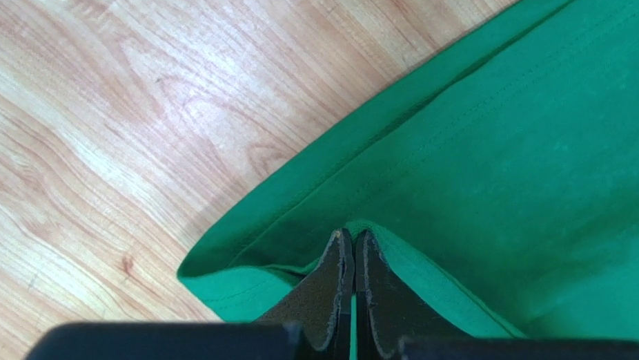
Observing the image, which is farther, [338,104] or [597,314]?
[597,314]

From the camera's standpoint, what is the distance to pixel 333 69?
0.597ft

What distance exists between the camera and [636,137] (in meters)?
0.19

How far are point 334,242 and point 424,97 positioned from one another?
3.43 inches

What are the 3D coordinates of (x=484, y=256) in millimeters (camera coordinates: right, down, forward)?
(80, 37, 210)

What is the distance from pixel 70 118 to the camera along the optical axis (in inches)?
7.38

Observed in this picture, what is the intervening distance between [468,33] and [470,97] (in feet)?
0.09

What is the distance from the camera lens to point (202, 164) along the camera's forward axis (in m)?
0.19

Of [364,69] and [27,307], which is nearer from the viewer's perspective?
[364,69]

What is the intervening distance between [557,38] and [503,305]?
5.07 inches

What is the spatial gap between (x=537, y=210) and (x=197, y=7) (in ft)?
0.56

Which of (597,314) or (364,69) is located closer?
(364,69)

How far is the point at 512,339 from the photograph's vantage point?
31 mm

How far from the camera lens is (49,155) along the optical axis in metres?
0.19

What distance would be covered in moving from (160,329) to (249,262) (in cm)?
17.1

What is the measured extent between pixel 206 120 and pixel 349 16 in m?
0.07

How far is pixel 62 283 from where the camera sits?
0.692 feet

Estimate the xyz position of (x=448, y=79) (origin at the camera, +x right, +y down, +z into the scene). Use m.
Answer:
(0.054, -0.042, 0.185)

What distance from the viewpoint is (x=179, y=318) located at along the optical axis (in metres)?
0.22

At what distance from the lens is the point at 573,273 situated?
21.2 cm

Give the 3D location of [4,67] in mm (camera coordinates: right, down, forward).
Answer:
(-120, -43, 181)
